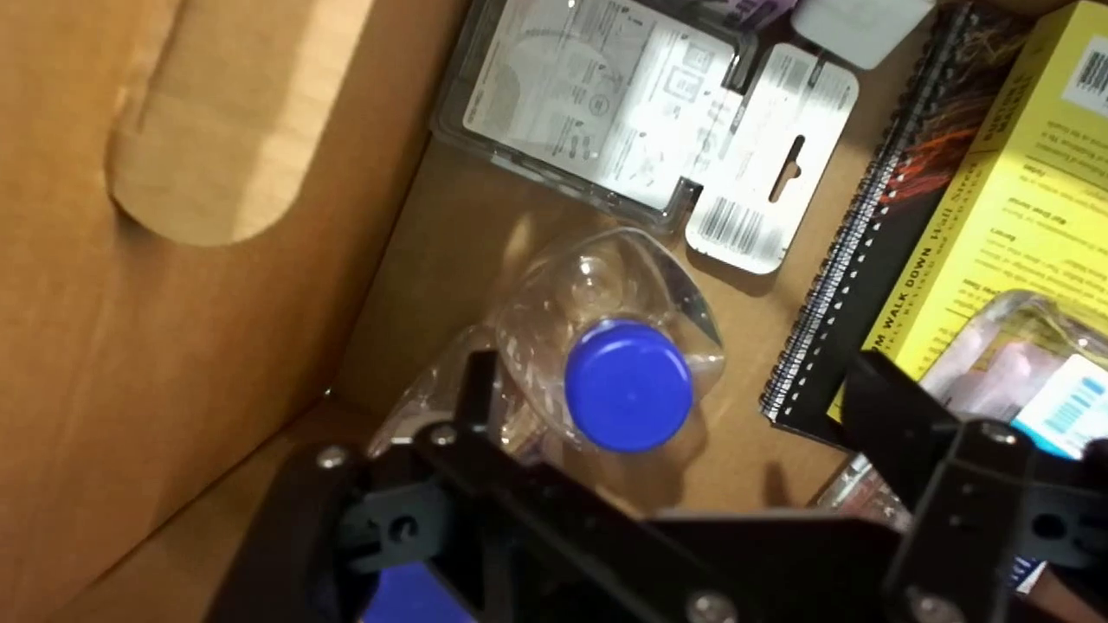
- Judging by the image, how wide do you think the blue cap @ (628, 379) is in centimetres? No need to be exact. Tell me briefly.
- Close to 3 cm.
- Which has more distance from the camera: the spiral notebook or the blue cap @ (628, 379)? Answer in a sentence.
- My answer is the spiral notebook.
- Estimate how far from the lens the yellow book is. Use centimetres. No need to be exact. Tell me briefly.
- Depth: 28 cm.
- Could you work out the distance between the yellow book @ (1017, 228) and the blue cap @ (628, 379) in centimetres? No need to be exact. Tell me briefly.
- About 23 cm.
